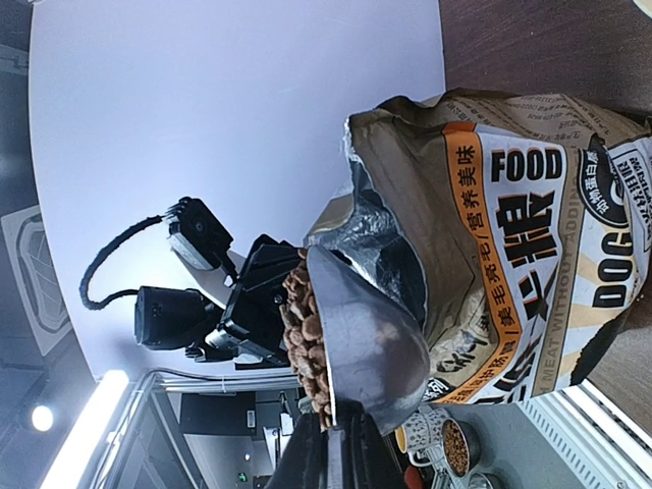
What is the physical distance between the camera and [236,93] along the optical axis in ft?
2.028

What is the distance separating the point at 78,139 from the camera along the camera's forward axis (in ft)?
1.944

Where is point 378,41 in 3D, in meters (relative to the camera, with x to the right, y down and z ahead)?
(0.095, -0.407, 0.615)

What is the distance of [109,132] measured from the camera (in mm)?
601

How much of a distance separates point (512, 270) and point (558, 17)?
0.355 meters

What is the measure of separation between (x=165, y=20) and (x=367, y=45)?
16.55 inches

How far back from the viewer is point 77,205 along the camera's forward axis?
2.081ft

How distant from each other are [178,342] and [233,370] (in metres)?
0.556

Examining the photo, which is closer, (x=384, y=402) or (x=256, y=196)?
(x=384, y=402)

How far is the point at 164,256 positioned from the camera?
0.692 m

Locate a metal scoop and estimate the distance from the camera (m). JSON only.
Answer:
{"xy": [371, 347], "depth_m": 0.095}

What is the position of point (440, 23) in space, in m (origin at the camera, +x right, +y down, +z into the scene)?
(0.231, -0.462, 0.606)

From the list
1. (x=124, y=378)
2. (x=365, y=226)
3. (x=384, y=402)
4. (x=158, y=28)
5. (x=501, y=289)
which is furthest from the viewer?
(x=124, y=378)

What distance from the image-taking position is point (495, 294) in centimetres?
16.6

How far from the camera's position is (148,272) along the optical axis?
2.284 ft

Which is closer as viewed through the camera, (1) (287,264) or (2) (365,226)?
(2) (365,226)

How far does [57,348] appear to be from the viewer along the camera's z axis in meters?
1.865

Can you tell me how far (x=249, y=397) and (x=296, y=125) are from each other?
2.450 ft
